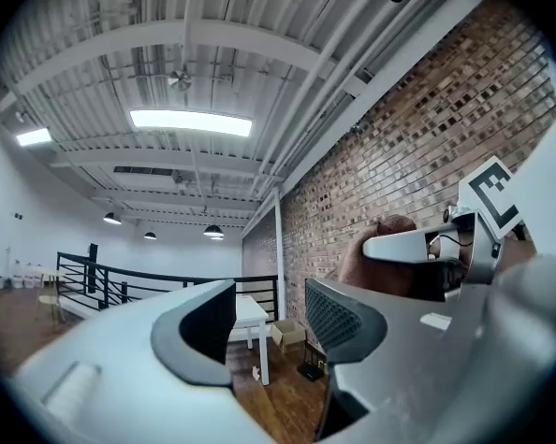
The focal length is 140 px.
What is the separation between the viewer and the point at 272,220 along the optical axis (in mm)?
3129

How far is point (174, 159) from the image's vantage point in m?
1.86

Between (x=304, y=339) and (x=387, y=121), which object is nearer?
(x=387, y=121)

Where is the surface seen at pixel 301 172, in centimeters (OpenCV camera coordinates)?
(35.5, -73.1, 199.4)

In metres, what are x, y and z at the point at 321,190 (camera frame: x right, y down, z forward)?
(0.505, -0.366, 1.572)

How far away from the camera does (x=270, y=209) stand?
129.60 inches

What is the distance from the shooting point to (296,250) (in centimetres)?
206.9

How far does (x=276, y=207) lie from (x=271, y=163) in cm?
88.6

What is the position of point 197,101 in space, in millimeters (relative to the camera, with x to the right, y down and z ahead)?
(-976, -1449, 1214)

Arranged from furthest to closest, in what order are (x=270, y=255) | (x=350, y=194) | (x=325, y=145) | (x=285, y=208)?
(x=270, y=255) → (x=285, y=208) → (x=325, y=145) → (x=350, y=194)

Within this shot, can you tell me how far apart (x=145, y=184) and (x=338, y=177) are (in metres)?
3.49

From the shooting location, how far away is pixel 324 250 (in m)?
1.50

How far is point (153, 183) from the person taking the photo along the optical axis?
2232 millimetres

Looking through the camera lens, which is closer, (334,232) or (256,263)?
(334,232)

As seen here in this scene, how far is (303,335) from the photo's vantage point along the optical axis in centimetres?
157.6

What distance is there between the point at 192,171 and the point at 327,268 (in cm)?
298.3

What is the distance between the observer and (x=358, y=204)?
1.10 meters

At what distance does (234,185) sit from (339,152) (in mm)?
2301

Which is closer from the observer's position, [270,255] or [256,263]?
[270,255]

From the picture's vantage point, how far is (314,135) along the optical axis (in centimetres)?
190.1

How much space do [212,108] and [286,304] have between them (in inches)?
121.38

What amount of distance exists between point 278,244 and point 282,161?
129.9 cm

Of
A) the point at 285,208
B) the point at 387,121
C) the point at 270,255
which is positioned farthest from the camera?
the point at 270,255
